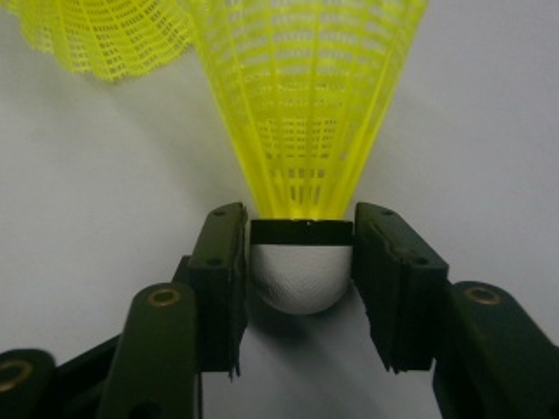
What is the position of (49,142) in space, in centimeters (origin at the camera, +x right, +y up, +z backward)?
(-7.3, 2.1, -11.8)

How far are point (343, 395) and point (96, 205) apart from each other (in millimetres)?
90

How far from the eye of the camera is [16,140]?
4.60 inches

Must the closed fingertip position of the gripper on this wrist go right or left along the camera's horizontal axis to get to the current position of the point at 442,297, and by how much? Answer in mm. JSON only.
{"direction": "right", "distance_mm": 24}

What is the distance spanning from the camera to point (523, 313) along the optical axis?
0.062 m

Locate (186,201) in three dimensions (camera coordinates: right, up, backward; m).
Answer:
(-0.029, 0.002, -0.116)

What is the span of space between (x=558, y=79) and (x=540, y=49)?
15 millimetres

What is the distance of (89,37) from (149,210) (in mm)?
62

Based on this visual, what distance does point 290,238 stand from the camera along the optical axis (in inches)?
3.29

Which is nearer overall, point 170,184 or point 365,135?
point 365,135

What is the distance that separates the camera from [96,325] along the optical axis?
3.99 inches

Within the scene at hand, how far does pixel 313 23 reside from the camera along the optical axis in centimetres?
7.4

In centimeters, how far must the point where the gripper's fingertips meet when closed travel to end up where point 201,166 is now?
3.7

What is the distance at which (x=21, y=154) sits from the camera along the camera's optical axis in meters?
0.115

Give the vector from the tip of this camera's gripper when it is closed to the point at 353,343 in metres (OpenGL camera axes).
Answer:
(0.016, -0.031, 0.004)

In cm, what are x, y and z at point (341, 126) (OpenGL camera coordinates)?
(1.3, 1.7, -8.0)

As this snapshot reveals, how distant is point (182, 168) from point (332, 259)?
6.1 cm

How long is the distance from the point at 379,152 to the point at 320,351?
0.068m

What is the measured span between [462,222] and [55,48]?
0.138 metres

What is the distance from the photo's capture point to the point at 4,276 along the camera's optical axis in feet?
0.336

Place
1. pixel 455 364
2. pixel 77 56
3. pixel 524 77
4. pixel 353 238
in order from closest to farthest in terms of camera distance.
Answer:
pixel 455 364 → pixel 353 238 → pixel 77 56 → pixel 524 77

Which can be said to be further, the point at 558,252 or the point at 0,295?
the point at 558,252

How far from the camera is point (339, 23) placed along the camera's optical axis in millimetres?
74

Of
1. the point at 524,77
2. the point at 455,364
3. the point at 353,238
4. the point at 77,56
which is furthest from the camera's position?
the point at 524,77

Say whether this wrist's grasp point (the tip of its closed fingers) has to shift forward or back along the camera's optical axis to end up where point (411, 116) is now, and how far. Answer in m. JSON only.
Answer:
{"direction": "forward", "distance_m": 0.025}

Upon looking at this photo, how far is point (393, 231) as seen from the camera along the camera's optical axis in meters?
0.079
